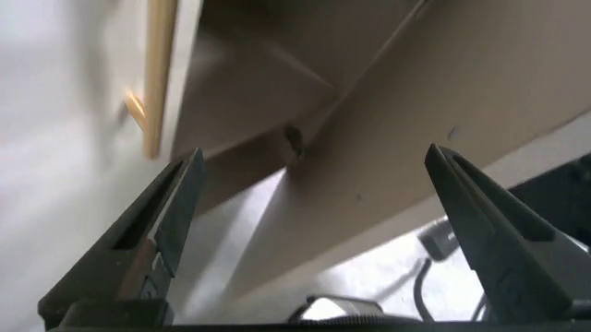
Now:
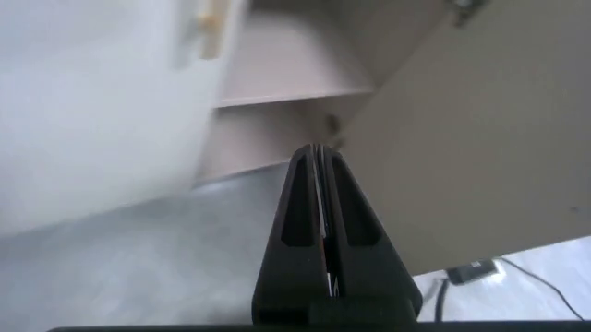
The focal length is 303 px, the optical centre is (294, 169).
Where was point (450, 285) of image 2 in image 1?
[432, 264]
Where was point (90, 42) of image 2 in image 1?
out of view
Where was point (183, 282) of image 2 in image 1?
out of view
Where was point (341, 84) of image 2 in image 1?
[302, 97]
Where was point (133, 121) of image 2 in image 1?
[46, 237]
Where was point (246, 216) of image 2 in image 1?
[216, 256]
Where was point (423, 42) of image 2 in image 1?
[389, 40]
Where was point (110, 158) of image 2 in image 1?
[22, 281]
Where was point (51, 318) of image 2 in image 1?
out of view
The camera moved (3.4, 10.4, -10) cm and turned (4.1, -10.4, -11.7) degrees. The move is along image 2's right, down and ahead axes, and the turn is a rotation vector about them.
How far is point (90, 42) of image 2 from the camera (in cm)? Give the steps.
Same point in image 1: out of view, so can't triangulate
Depth ~ 27.3 cm
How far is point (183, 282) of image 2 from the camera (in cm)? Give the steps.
Same point in image 1: out of view, so can't triangulate
Depth ~ 70.1 cm
